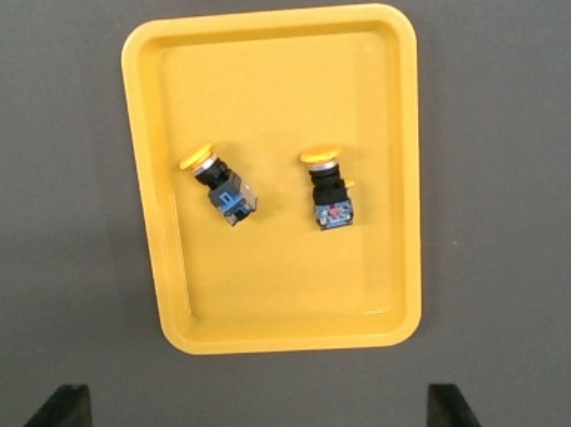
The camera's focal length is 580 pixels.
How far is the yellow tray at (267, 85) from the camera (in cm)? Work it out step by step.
True size ≈ 33.3 cm
Edges: (265, 12), (290, 349)
Size in the image = √((290 − 265)² + (349 − 12)²) = 338 px
Distance = focal length × true size ÷ size in the image = 580 × 33.3 ÷ 338 = 57.1 cm
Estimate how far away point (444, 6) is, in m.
0.520
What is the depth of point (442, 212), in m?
0.574
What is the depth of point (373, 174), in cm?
56.4
